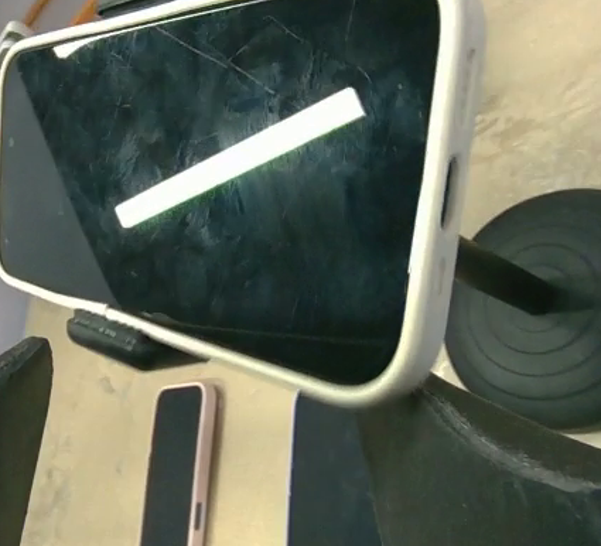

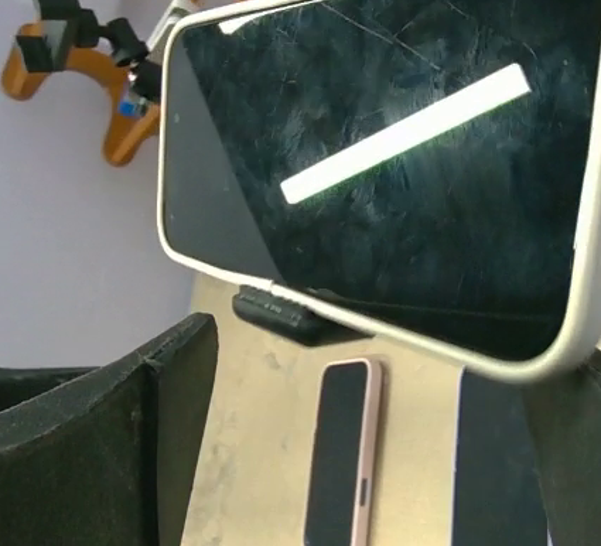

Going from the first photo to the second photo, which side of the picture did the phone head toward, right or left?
right

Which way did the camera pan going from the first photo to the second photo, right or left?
left

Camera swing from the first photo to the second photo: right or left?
left

